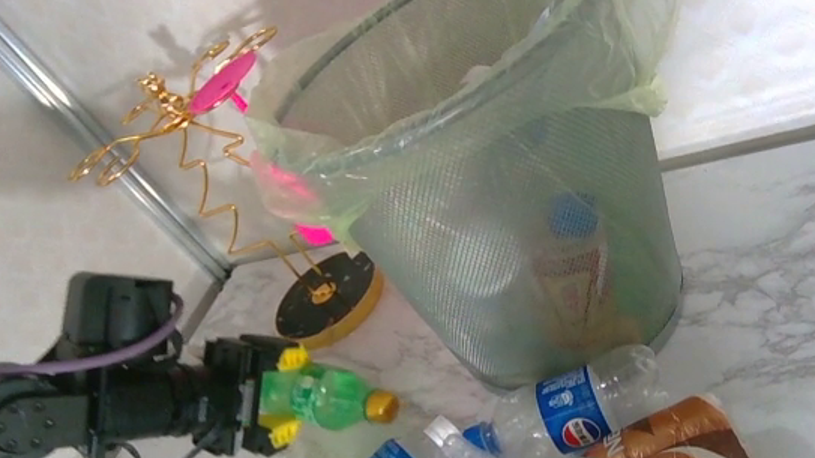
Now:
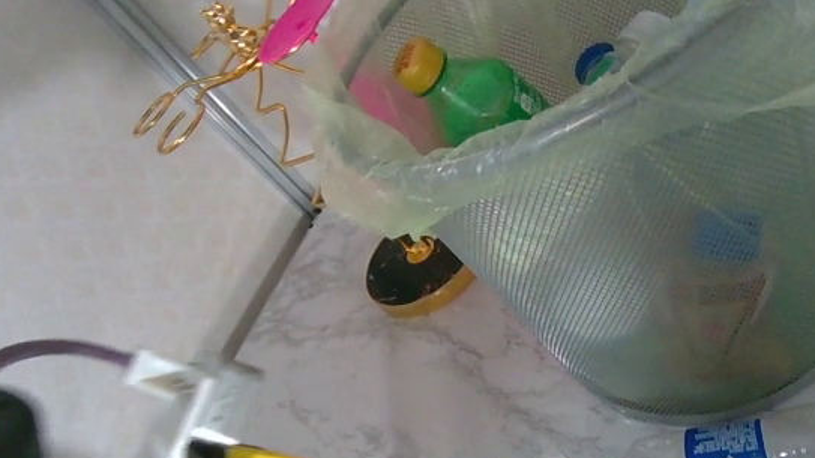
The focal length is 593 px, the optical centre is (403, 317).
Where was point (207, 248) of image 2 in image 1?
hidden
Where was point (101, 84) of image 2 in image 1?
[26, 154]
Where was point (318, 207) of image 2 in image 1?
[229, 272]
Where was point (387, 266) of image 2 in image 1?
[295, 308]
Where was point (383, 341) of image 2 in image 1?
hidden
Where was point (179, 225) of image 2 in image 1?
hidden
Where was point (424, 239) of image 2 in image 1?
[327, 282]
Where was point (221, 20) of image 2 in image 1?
[154, 87]
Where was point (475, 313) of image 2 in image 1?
[372, 337]
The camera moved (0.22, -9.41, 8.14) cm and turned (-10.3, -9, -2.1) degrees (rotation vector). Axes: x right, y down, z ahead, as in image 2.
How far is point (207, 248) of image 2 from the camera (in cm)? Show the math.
Match in image 1: hidden, so can't triangulate
Estimated depth: about 85.2 cm
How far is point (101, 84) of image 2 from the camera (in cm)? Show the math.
Match in image 1: (26, 154)
Lens distortion: small
With the camera's turn undone = (26, 154) rotated by (10.3, 9, 2.1) degrees = (134, 39)
Disparity in y = 39 - 84 = -45 px
Pixels from centre = 39 - 317 = -278 px
Depth = (focal length * move down - pixels from centre * move ahead) / disparity = (593 * (-9.41) - (-278) * 8.14) / (-45) = (-5580.13 - (-2262.92)) / (-45) = -3317.21 / (-45) = 73.7 cm
